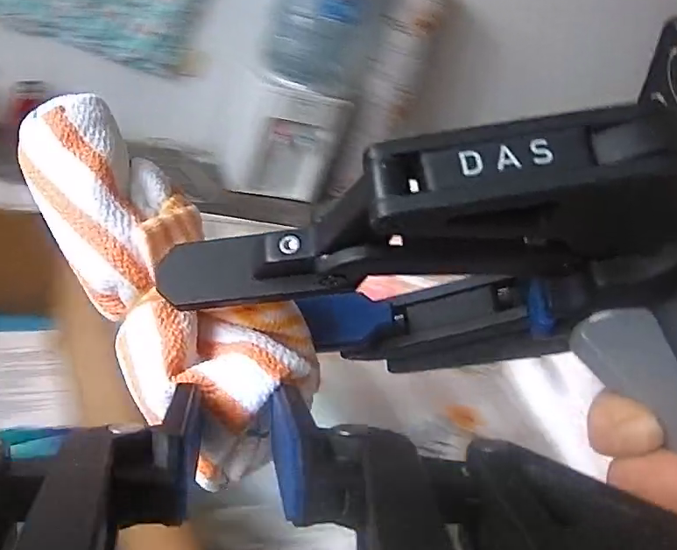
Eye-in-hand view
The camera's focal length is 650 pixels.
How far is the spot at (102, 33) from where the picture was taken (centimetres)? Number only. 180.6
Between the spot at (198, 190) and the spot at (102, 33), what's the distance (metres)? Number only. 0.570
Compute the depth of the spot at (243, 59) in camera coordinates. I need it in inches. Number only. 80.2
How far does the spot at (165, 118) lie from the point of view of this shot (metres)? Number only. 2.057
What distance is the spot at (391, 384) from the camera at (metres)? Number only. 0.625
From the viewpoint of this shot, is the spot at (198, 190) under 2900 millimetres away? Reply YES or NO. YES
